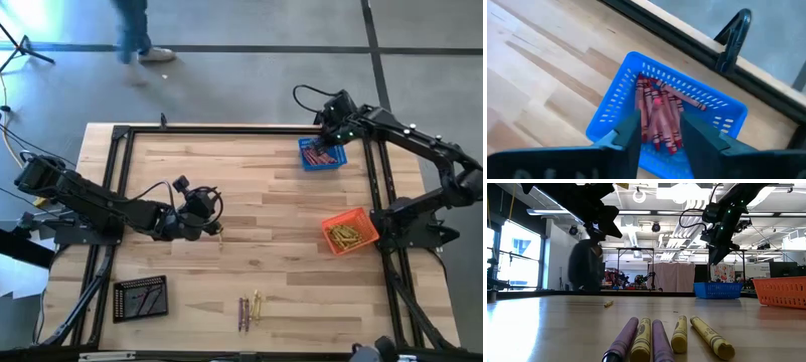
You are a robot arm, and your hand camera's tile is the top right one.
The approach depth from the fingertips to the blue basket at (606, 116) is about 3.2 in.
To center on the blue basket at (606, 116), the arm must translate left.
